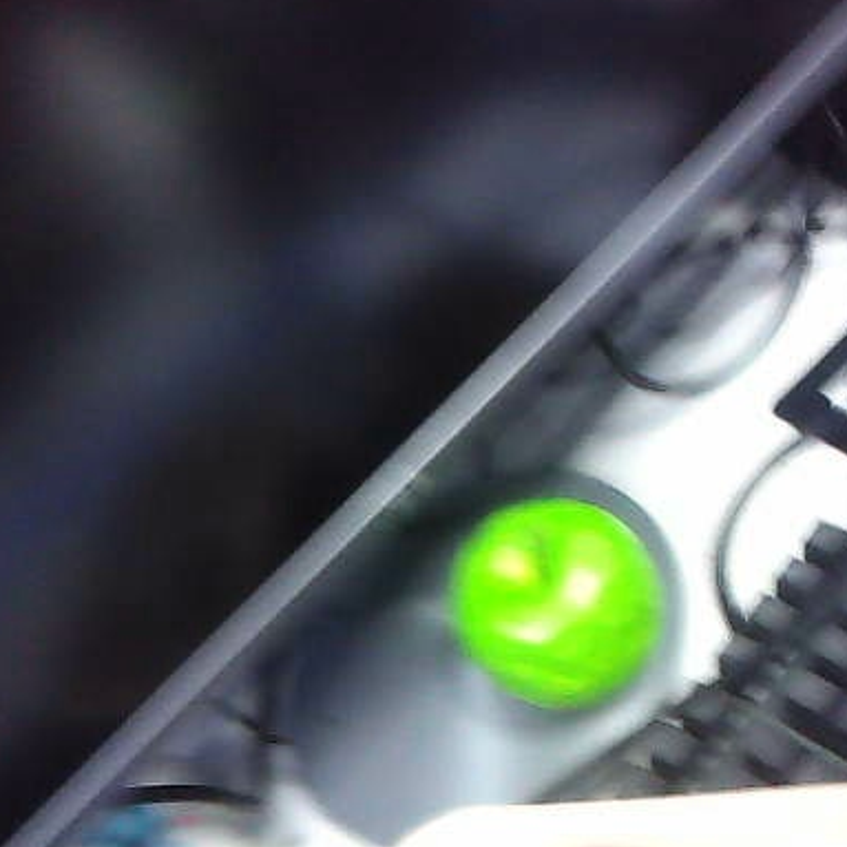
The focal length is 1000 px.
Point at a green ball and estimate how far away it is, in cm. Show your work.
Position in the image: (556, 589)
Endpoints: (480, 527), (636, 673)
Apparent size = √((636 − 480)² + (673 − 527)²) = 214 px
Physical size ≈ 8.5 cm
Depth = focal length × physical size / apparent size = 1000 × 8.5 / 214 = 39.7 cm
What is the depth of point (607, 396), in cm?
55.1
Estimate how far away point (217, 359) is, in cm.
30.1
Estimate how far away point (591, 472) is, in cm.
51.8
